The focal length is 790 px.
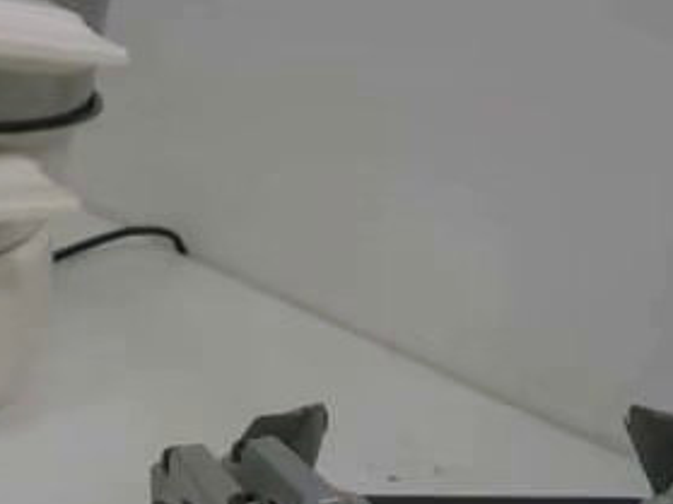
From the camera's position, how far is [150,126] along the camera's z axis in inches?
26.60

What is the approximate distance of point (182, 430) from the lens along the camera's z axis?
0.430 metres

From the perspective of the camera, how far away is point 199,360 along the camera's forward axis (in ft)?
1.665

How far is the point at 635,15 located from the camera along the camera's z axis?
0.475m

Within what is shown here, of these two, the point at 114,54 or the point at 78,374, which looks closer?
the point at 114,54

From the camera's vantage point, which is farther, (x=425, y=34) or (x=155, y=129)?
(x=155, y=129)

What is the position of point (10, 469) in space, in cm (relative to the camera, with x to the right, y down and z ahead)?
(-14.1, 9.5, 36.9)

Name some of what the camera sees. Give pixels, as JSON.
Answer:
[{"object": "power cable", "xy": [148, 230]}]

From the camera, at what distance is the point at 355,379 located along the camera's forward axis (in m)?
0.531

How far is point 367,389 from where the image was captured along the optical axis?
0.521 m

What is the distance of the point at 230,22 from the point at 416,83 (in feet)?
0.539

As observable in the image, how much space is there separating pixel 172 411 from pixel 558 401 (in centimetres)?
26.1

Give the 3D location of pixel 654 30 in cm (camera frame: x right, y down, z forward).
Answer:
(20.0, -13.9, 47.0)

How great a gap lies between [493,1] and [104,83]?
346 millimetres

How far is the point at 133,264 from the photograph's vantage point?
62.7 centimetres

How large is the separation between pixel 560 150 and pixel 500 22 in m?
0.095

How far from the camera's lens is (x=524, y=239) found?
1.751 ft

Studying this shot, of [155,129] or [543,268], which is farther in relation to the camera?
[155,129]
